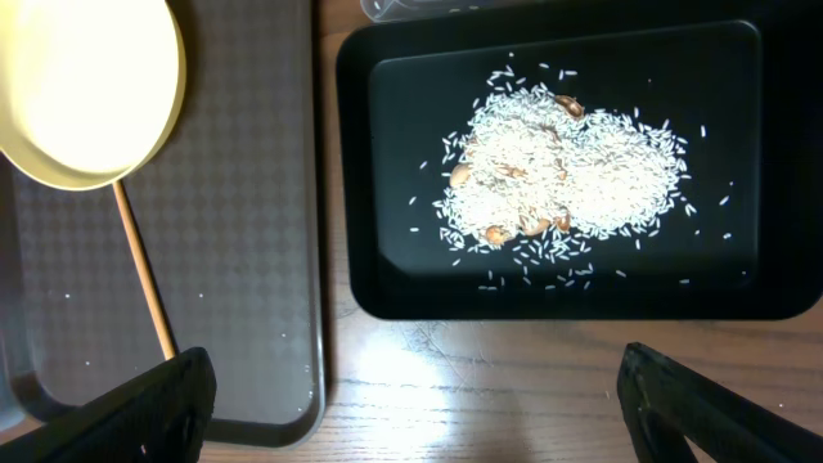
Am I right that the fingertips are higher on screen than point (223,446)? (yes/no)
yes
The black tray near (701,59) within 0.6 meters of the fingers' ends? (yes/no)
yes
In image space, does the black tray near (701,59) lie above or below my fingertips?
above
